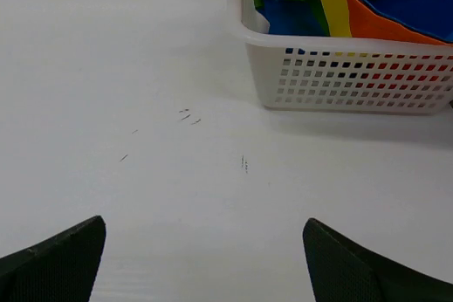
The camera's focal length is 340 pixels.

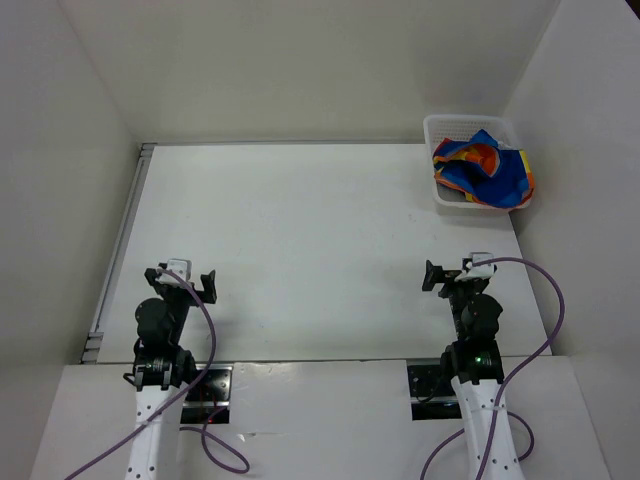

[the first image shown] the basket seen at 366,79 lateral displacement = 0.14 m right.
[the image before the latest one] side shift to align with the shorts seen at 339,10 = 0.11 m right.
